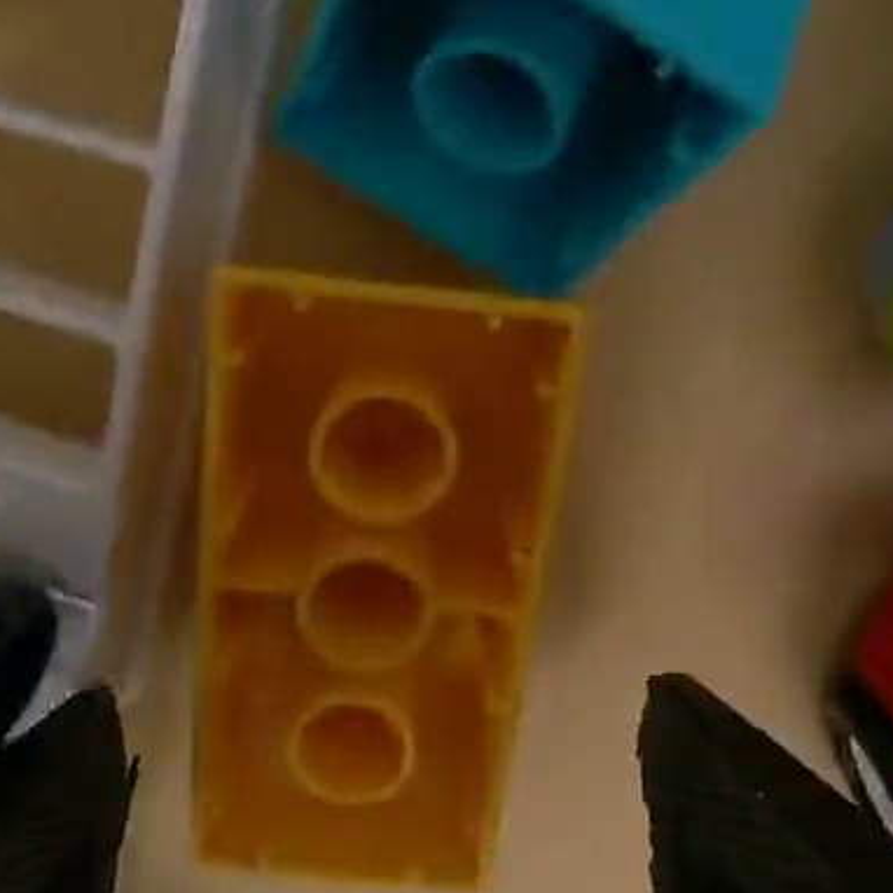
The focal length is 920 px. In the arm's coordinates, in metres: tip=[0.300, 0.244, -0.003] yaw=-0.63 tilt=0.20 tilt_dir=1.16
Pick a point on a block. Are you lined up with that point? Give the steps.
Block: pixel (391, 419)
Spot straight below the gripper: (387, 730)
Offset right in the picture ~ 0.001 m
Offset up in the picture ~ 0.033 m
Picture right, in the arm's axes = (cos(yaw), sin(yaw)) = (cos(-0.63), sin(-0.63)) = (0.808, -0.589)
Picture up, in the arm's axes = (-sin(yaw), cos(yaw)) = (0.589, 0.808)
Move = offset right * picture right + offset up * picture up = 0.001 * (0.808, -0.589) + 0.033 * (0.589, 0.808) = (0.020, 0.026) m
Goal = tip + move = (0.300, 0.244) + (0.020, 0.026) = (0.320, 0.270) m
Length of the move = sqrt(0.020**2 + 0.026**2) = 0.033 m
Lined up (within 0.02 m)? 0.033 >= 0.02, so no
